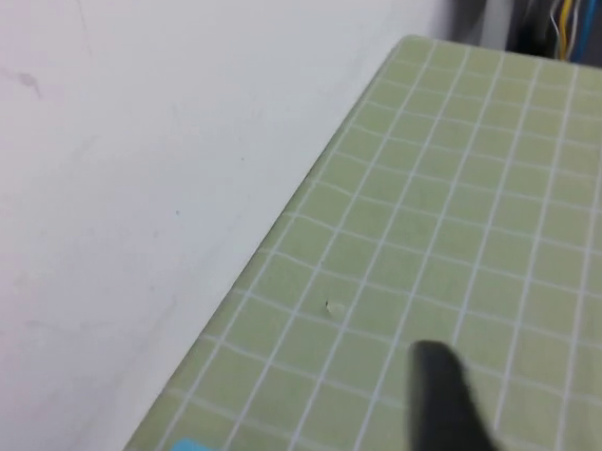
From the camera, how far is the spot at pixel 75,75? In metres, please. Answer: The spot at pixel 75,75 sits about 0.269 metres away.
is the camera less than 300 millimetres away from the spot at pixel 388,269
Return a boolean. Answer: False
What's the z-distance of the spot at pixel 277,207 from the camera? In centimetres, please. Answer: Approximately 53.9 centimetres.
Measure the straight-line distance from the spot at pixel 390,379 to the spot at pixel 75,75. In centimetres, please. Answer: Approximately 28.3 centimetres.
